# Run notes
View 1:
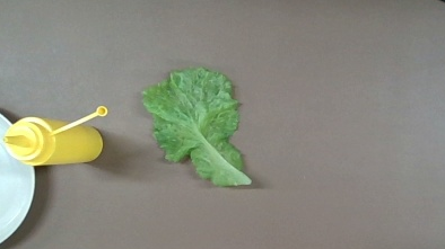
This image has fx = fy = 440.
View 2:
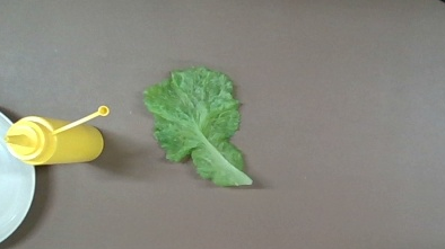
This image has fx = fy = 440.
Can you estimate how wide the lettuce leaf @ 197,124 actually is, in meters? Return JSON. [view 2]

{"value_m": 0.107}

